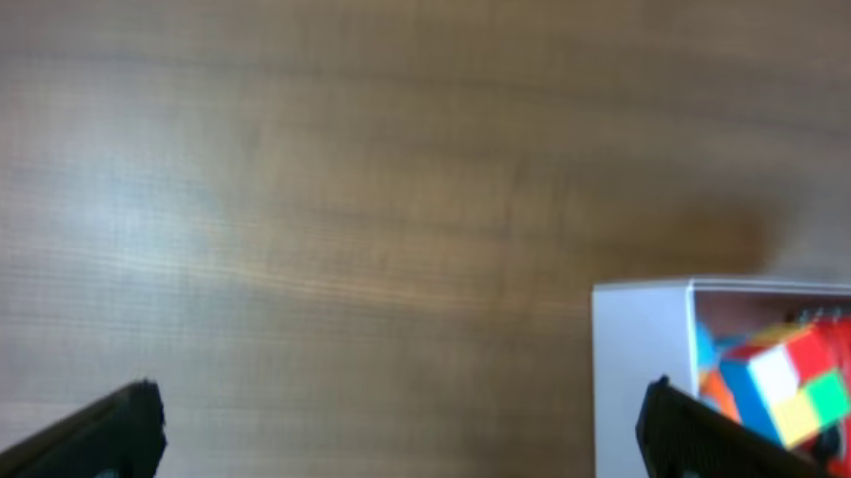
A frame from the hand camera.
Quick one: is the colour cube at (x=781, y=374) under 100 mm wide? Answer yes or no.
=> Yes
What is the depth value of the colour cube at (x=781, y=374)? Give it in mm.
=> Approximately 266 mm
